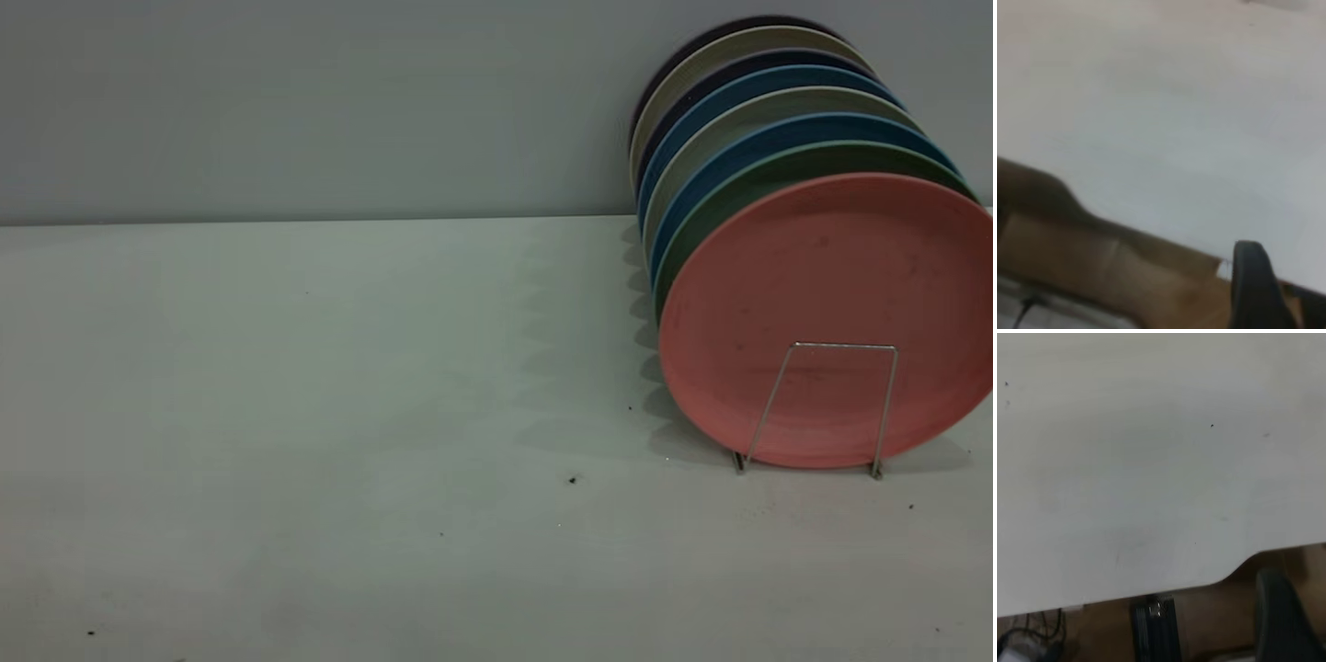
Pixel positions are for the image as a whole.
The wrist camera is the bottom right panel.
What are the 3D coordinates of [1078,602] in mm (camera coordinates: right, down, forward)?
(-76, 97, 388)

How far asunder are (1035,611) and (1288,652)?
342 millimetres

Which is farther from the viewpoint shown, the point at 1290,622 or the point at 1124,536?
the point at 1124,536

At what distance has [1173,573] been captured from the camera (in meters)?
0.396

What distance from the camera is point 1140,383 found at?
17.16 inches

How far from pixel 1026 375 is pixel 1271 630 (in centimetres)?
40.7

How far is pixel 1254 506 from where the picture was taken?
1.355 ft

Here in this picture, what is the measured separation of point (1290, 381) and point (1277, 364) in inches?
0.91

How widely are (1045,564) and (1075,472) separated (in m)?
0.092

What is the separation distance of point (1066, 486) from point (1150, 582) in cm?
12.2

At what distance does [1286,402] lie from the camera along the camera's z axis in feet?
1.434

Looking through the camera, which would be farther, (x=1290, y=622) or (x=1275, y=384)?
(x=1275, y=384)

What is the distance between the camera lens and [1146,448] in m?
0.422

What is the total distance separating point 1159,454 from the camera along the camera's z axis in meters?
0.421

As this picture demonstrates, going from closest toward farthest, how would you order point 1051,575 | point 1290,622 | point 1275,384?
point 1290,622 < point 1051,575 < point 1275,384

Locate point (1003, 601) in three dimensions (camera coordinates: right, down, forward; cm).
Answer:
(-14.3, 9.4, 38.6)

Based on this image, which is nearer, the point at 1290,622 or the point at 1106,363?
the point at 1290,622

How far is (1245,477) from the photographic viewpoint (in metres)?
0.419

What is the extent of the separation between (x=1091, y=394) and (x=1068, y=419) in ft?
0.113

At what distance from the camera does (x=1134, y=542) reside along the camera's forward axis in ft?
1.316

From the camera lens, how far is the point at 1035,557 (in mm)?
395

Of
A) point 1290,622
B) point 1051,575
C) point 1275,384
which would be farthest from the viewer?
point 1275,384

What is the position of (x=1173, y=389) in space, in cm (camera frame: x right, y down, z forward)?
(1.2, -11.2, 43.6)
